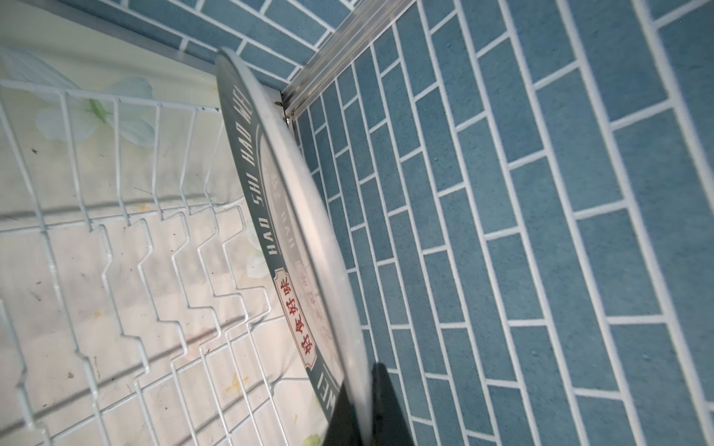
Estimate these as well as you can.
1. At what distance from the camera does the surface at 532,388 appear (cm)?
Depth: 27.0 centimetres.
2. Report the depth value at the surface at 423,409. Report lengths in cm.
It's roughly 35.8 centimetres from the lens.
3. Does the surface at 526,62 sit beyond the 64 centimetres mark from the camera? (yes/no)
no
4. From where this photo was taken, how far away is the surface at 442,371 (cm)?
33.6 centimetres, roughly.
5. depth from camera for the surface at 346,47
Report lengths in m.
It's 0.392 metres away.
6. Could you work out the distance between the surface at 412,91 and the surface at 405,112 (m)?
Estimated: 0.026 metres.
